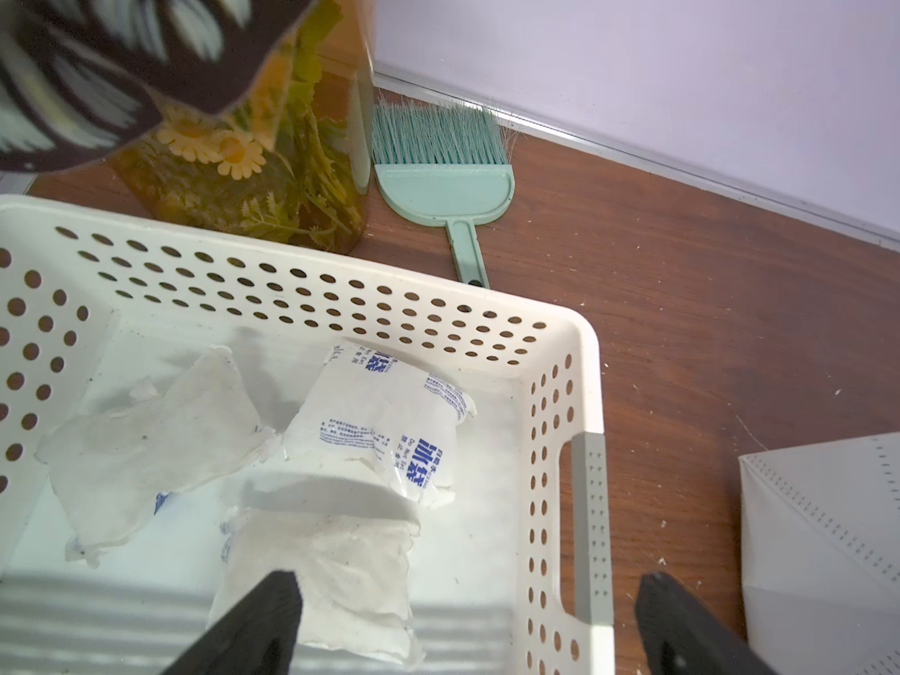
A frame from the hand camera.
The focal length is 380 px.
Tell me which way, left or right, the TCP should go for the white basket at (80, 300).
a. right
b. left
b
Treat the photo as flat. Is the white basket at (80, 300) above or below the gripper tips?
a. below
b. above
b
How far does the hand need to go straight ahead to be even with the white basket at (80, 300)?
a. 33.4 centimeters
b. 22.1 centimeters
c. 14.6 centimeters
c
